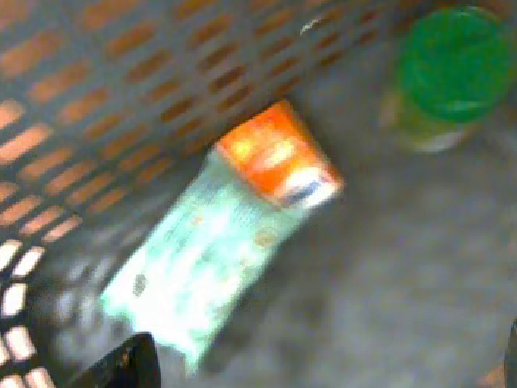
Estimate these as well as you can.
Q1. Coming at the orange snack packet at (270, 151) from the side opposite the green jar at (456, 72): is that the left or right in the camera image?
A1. left

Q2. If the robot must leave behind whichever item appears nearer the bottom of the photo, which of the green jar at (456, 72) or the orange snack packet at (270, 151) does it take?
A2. the green jar

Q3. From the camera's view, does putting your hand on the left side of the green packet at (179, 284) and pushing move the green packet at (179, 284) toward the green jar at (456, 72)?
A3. yes

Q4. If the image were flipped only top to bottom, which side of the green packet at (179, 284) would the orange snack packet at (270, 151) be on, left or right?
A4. right

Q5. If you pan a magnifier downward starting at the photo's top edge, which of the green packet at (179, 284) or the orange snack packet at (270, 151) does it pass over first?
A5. the orange snack packet

